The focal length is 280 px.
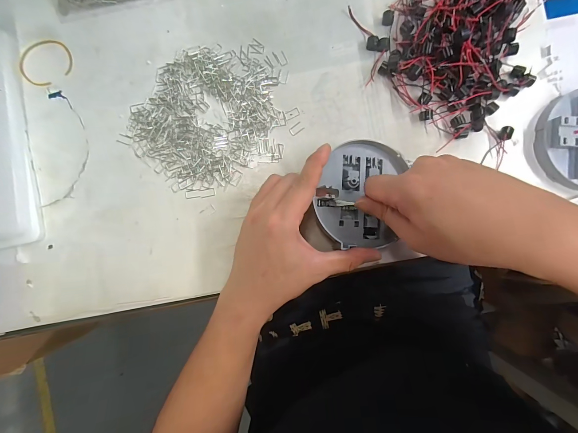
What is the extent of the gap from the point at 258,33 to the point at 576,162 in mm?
348

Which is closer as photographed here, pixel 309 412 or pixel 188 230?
pixel 188 230

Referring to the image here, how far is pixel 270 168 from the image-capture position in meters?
0.30

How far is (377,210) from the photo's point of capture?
239 mm

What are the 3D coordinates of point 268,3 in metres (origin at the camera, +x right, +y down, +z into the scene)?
(-0.022, -0.233, 0.306)

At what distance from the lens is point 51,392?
1.05m

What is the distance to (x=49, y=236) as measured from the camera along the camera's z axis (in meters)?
0.30

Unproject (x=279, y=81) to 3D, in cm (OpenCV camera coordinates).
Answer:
(-1.0, -14.6, 30.3)

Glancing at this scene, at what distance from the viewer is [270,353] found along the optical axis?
1.306ft

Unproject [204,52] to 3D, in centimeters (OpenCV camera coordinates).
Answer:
(-9.1, -17.7, 30.3)

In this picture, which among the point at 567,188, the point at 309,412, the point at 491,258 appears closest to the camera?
the point at 491,258

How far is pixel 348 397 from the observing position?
35.3 centimetres

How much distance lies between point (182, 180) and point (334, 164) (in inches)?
6.41

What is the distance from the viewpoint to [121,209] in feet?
0.99

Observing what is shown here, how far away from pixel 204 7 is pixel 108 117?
161 mm

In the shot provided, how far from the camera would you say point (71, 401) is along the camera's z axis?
3.629ft

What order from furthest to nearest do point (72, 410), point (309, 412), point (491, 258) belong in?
point (72, 410) > point (309, 412) > point (491, 258)

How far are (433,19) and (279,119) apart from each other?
0.596ft

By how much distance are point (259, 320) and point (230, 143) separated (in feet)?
0.60

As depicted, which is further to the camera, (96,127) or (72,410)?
(72,410)

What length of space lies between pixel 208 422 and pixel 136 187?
0.820ft

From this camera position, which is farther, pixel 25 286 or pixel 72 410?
pixel 72 410

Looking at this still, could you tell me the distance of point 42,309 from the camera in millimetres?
300
